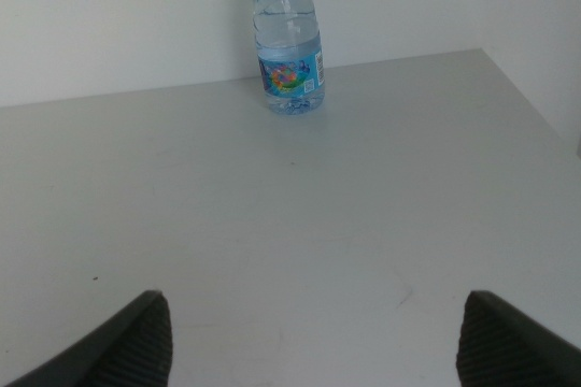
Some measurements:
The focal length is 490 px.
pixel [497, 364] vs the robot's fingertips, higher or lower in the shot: lower
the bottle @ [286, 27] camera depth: 46.9 cm
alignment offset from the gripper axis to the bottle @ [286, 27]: 1.2 cm left; 5.8 cm up
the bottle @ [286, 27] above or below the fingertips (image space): above
